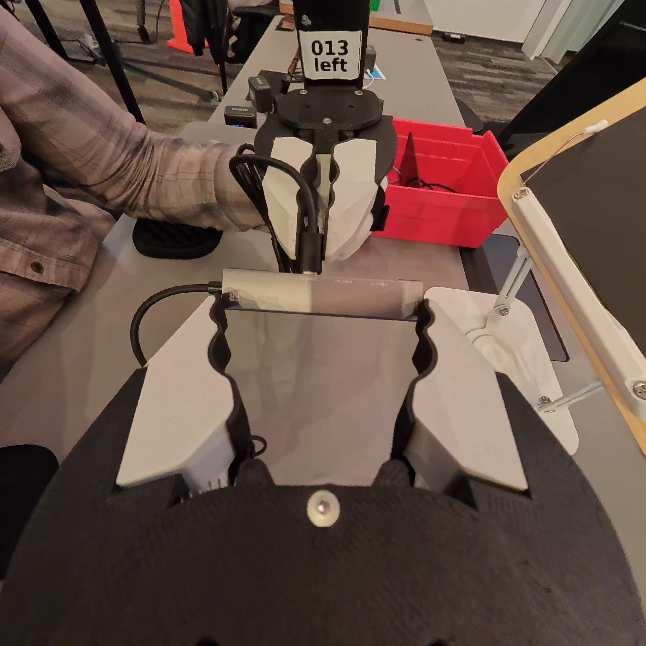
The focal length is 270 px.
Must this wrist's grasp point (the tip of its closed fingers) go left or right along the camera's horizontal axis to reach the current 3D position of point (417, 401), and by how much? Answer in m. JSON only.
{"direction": "right", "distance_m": 0.026}

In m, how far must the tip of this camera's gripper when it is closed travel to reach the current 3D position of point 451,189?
0.537

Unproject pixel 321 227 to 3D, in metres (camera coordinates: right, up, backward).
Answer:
(-0.001, 0.075, -0.214)

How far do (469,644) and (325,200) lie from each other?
0.727 ft

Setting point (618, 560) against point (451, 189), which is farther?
point (451, 189)

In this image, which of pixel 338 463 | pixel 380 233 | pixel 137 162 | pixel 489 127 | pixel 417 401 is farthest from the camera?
pixel 489 127

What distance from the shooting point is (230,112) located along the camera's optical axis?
652 millimetres

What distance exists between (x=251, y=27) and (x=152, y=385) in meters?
2.478

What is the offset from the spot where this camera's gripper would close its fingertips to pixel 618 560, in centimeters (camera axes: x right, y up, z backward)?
(5.1, -5.6, 10.5)

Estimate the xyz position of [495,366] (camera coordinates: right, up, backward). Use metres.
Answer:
(0.222, -0.056, -0.350)

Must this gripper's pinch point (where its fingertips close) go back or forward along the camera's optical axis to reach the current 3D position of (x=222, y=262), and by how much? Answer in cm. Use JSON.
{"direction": "forward", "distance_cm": 26.2}

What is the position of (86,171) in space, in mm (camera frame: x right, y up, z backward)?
(-295, 189, -339)

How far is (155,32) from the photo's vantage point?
2.827 metres

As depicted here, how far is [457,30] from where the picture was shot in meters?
3.587

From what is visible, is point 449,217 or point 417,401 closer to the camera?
point 417,401

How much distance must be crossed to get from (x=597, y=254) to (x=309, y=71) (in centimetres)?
25.8

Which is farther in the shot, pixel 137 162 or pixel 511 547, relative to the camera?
pixel 137 162

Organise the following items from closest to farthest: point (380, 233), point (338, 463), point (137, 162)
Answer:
point (338, 463)
point (137, 162)
point (380, 233)

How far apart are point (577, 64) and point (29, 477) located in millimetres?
1425

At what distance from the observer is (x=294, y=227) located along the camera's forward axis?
143 mm

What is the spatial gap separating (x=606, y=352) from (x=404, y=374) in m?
0.192

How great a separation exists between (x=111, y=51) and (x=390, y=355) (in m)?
0.800

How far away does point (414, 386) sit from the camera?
0.265 feet

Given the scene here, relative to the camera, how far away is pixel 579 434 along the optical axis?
0.325 metres

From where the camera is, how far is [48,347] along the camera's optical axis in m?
0.322

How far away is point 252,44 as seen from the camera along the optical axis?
1.751m

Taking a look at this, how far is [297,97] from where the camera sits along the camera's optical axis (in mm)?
195
